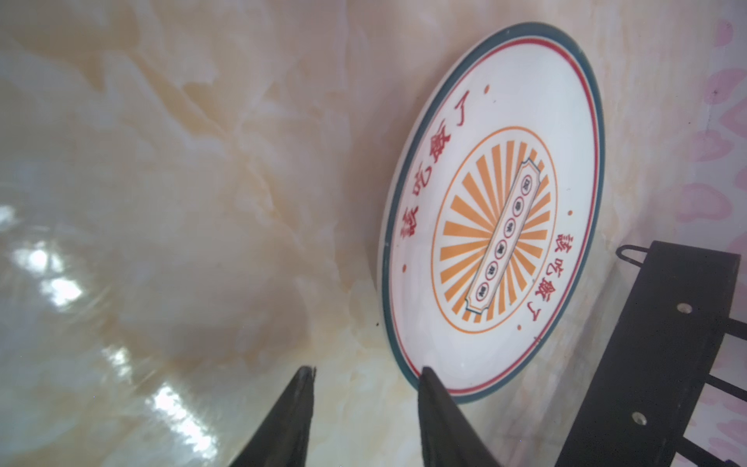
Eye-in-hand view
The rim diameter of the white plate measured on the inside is 16.7 cm.
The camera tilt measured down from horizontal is 55°.
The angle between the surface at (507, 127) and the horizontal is 8°.
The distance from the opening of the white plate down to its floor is 1.1 cm.
